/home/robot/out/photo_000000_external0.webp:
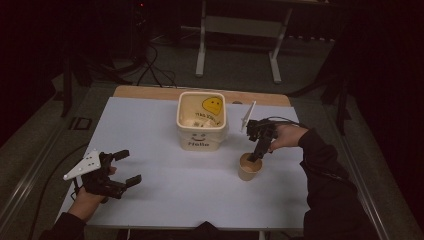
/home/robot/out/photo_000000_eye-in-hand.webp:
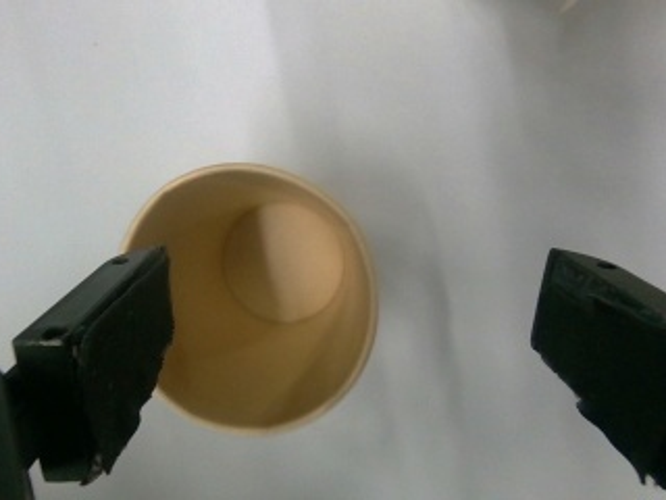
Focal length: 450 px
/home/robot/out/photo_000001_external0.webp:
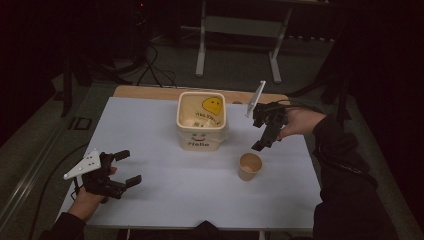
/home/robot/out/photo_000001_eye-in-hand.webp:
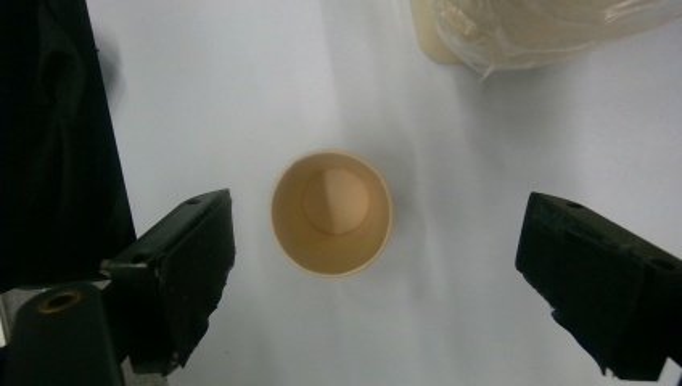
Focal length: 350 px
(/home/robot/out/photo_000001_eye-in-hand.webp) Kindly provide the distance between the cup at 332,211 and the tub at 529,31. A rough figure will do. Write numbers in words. eighteen centimetres
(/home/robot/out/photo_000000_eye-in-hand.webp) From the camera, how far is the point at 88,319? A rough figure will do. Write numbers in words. six centimetres
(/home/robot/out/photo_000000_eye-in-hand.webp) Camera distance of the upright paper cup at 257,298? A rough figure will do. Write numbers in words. twenty centimetres
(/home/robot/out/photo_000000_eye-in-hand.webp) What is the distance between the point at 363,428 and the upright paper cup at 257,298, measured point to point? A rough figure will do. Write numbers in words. eight centimetres
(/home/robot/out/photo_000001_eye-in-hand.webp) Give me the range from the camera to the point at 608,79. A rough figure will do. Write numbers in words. twenty-seven centimetres
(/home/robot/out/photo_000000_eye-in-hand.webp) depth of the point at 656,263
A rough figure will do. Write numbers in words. nineteen centimetres
